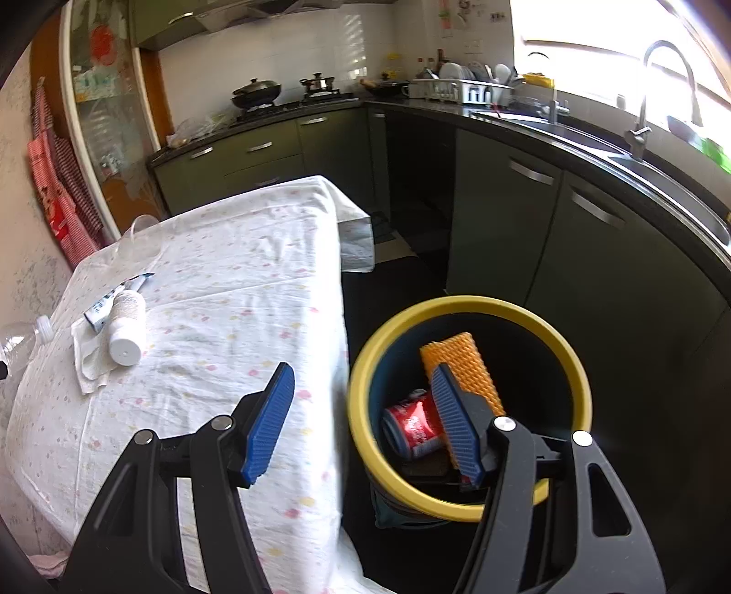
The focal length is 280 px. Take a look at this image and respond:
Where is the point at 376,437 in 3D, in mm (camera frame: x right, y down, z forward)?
(15, 135, 257)

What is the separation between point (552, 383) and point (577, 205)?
37.1 cm

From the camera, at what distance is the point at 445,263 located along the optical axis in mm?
1065

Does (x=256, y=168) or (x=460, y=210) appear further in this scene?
(x=256, y=168)

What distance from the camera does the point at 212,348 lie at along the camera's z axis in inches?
8.95

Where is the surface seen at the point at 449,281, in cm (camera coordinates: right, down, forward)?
(34.2, -7.4, 106.8)

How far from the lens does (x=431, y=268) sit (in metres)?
1.21

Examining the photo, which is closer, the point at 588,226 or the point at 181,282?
the point at 181,282

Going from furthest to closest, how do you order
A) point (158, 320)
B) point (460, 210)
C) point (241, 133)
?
1. point (241, 133)
2. point (460, 210)
3. point (158, 320)

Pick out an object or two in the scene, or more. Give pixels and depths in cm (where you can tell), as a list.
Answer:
- orange foam net (462, 361)
- red can (411, 427): 26.2 cm
- yellow-rimmed bin (523, 314): 27.4 cm
- clear plastic cup (144, 238)

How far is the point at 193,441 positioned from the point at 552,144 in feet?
2.09

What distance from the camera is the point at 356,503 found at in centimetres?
65.1

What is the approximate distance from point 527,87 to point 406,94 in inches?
26.81

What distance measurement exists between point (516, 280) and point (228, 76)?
202.9 centimetres

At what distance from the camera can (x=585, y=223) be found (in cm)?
38.8

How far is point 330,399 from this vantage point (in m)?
0.20

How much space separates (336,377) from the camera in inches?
8.91

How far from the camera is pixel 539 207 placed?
1.640ft
